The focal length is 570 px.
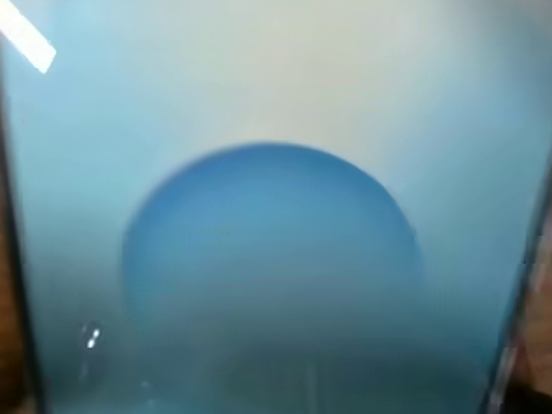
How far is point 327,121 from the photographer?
0.07m

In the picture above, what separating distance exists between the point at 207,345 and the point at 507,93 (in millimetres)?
56

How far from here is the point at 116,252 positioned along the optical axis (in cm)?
8.1

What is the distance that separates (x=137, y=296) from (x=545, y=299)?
2.50 inches

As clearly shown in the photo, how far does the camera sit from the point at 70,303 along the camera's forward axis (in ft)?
0.28

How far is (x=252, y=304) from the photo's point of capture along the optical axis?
85 mm

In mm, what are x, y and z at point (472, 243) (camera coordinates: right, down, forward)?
(28, 5, 83)

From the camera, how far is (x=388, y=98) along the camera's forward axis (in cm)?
7.4

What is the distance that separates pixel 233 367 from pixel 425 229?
0.04 m

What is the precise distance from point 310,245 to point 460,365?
0.03m

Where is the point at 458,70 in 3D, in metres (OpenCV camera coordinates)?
(0.023, -0.017, 0.074)

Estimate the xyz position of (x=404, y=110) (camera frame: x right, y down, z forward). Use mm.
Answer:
(17, -12, 75)

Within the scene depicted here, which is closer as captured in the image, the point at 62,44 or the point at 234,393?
the point at 62,44

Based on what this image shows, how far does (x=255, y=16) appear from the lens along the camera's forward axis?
0.07 m

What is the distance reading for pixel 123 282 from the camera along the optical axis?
0.271ft

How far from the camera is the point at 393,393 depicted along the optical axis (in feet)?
0.30

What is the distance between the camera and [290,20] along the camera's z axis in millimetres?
70

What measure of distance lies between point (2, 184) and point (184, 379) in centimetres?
4.1

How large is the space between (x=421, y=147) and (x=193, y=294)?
39 mm

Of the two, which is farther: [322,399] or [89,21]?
[322,399]

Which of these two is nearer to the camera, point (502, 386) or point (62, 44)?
point (62, 44)
